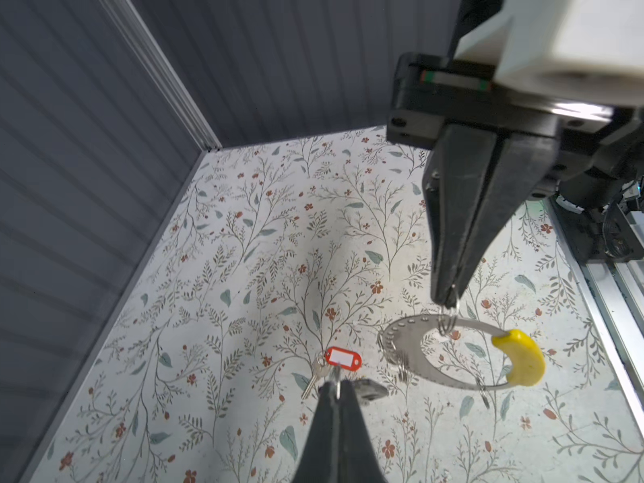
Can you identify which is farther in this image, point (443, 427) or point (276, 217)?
point (276, 217)

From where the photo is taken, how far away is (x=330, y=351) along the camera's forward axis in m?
0.359

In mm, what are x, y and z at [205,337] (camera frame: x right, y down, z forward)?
(-177, 139, 427)

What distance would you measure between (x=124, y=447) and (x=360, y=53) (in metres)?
0.725

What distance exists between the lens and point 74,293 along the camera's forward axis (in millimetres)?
479

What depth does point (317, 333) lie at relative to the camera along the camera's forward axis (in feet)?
1.251

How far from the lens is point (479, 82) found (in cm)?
11.3

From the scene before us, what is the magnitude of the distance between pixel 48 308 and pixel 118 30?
0.511 metres

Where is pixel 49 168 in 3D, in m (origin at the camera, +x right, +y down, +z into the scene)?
(-0.431, -0.109, 0.456)

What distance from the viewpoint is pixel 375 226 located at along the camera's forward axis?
45.3 centimetres

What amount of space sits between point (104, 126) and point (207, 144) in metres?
0.265

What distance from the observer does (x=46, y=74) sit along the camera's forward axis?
0.456 metres

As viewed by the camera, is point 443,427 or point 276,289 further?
point 276,289

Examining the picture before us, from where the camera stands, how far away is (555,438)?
0.831 feet

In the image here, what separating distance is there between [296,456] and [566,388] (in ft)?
0.987

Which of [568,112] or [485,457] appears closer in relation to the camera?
[568,112]

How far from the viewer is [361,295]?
1.289ft
